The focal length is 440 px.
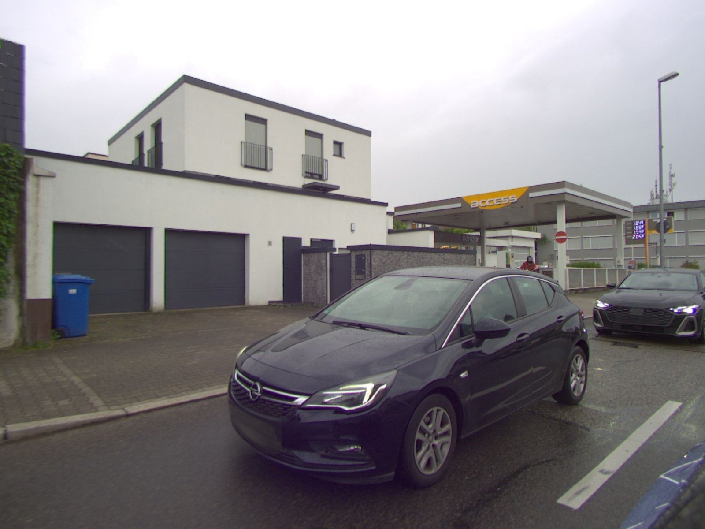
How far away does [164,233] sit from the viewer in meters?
11.1

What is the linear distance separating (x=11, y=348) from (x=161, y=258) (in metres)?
4.81

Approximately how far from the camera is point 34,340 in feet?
21.8

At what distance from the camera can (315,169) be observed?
21.3 m

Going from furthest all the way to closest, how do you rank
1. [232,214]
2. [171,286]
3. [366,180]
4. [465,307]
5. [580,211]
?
[580,211] → [366,180] → [232,214] → [171,286] → [465,307]

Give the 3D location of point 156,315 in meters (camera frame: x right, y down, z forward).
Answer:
(-4.58, 1.15, 9.92)

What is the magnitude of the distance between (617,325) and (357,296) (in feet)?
23.1

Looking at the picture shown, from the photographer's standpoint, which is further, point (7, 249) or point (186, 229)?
point (186, 229)

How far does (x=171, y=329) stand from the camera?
8.44m

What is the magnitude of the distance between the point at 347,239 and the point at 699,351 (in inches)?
401

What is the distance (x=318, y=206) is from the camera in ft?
48.5

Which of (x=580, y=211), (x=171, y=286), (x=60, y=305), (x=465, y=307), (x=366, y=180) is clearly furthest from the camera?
(x=580, y=211)

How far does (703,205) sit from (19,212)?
239ft

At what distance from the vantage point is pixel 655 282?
35.9 ft

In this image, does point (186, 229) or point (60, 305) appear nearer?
point (60, 305)

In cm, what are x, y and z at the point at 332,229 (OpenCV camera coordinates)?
(-71, -118, 1523)

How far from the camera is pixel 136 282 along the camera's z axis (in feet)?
35.5

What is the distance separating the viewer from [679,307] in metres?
8.74

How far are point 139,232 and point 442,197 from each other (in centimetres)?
1914

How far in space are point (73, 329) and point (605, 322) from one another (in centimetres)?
1037

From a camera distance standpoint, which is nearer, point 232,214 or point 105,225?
point 105,225

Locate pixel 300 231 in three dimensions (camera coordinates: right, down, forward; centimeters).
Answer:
(-173, -106, 1428)

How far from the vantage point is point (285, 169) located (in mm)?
19906
